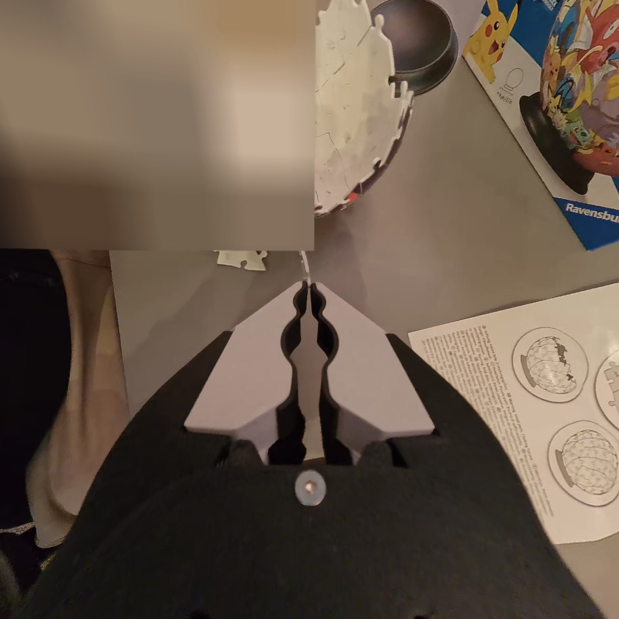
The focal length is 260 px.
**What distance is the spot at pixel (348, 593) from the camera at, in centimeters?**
3.8

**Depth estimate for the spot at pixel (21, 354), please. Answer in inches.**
7.6

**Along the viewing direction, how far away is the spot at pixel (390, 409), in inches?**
2.7

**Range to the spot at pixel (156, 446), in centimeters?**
6.0

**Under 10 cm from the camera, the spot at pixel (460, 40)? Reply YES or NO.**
NO

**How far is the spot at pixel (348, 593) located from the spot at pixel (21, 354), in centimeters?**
26.8

